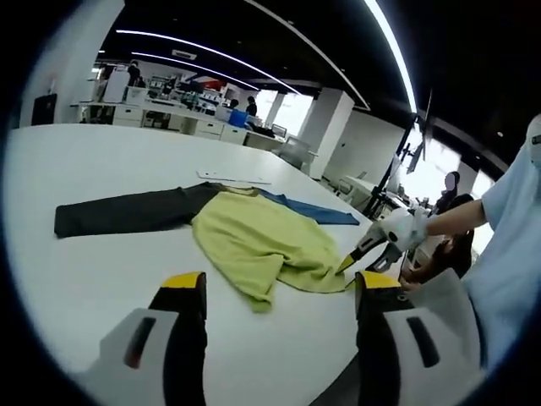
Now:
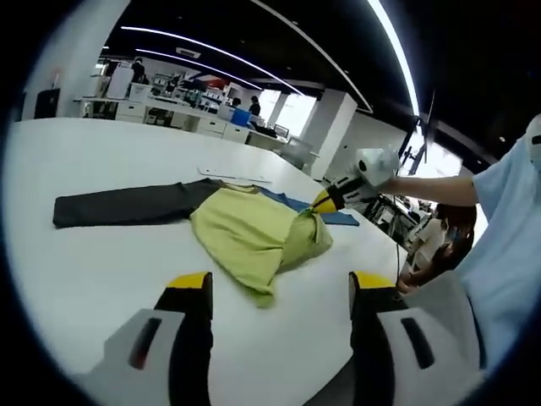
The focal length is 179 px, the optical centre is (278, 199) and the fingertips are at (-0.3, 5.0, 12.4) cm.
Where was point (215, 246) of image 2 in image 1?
[216, 252]
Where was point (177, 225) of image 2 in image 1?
[178, 231]
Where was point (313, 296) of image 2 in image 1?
[314, 300]
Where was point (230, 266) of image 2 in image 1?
[230, 273]
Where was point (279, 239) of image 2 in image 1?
[280, 242]
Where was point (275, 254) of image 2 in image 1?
[276, 259]
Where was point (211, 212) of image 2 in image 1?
[212, 217]
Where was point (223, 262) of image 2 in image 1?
[223, 268]
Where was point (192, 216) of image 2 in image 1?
[193, 221]
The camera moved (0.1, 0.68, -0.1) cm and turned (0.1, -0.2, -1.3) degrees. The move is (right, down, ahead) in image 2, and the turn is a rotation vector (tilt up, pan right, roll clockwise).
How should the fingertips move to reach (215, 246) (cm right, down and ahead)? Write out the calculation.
Match in image 1: (216, 252)
Lens distortion: small
Corrected for the turn = (216, 252) rotated by (-0.1, 0.2, 1.3) degrees = (215, 251)
Parallax in y = 251 - 246 = 5 px, too small to triangulate
Depth by eye ≈ 27.6 cm
Right of the camera ≈ -10.4 cm
Down from the camera ≈ 7.8 cm
Offset = (right, down, depth) - fingertips = (-10.4, 7.8, 27.6) - (-0.3, 5.0, 12.4) = (-10.1, 2.8, 15.2) cm
Between the fingers? no
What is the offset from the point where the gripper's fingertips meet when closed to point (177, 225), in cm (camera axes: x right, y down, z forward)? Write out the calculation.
Match in image 1: (178, 231)
Lens distortion: too large to triangulate
Depth by eye ≈ 27.9 cm
Right of the camera ≈ -18.0 cm
Down from the camera ≈ 4.7 cm
Offset = (right, down, depth) - fingertips = (-18.0, 4.7, 27.9) - (-0.3, 5.0, 12.4) = (-17.7, -0.3, 15.5) cm
Between the fingers? no
